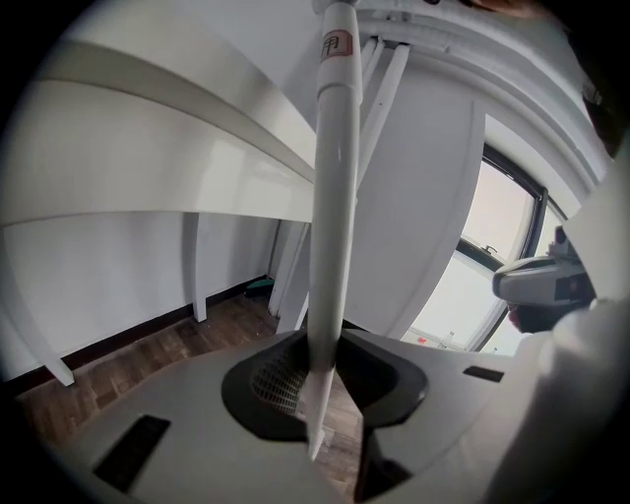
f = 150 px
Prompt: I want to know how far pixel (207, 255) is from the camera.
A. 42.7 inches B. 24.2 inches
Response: B

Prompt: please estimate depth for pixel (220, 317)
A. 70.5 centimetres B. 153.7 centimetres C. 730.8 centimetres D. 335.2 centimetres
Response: A

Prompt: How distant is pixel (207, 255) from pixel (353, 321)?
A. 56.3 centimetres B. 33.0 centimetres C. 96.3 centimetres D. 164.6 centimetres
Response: C

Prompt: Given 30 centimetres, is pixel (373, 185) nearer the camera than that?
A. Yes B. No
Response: B

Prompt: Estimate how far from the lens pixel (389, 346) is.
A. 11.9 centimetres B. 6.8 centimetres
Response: B

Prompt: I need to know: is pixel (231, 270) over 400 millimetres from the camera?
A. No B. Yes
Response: B

